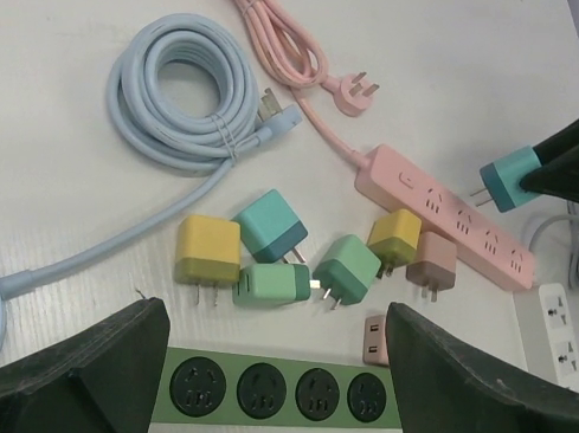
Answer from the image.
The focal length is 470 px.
[request] If the gripper moved right, as seen from its wrist camera, would that carry it toward the yellow cube charger located at (393, 240)?
[reply] Yes
[request] Is the gripper's left side, from the camera's view, the side facing the pink plug located at (353, 92)?
[reply] No
[request] Which half of the picture (right or left) would you mask so that the yellow cube charger located at (393, 240) stays visible?
[reply] Left
